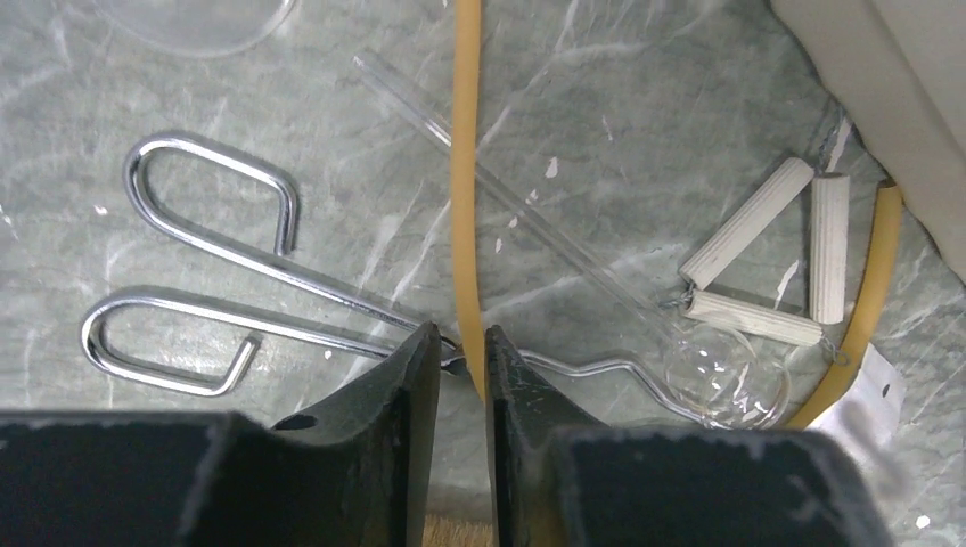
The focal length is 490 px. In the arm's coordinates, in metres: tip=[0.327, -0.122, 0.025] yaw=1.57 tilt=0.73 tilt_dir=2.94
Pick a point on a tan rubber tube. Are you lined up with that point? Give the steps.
Tan rubber tube: pixel (883, 245)
Where the gripper would land if lowered vertically: (456, 323)
Gap right in the image ≈ 0.162 m
Gap up in the image ≈ 0.024 m
Image right, in the arm's axes = (cos(yaw), sin(yaw)) = (cos(1.57), sin(1.57)) = (0.001, 1.000)
Image up, in the arm's axes = (-sin(yaw), cos(yaw)) = (-1.000, 0.001)
Move = gap right * image right + gap up * image up = 0.162 * (0.001, 1.000) + 0.024 * (-1.000, 0.001) = (-0.024, 0.162) m
Goal = tip + move = (0.327, -0.122) + (-0.024, 0.162) = (0.303, 0.040) m
Length of the move = sqrt((-0.024)^2 + 0.162^2) = 0.164 m
Lined up (within 0.02 m)? 0.164 >= 0.02, so no
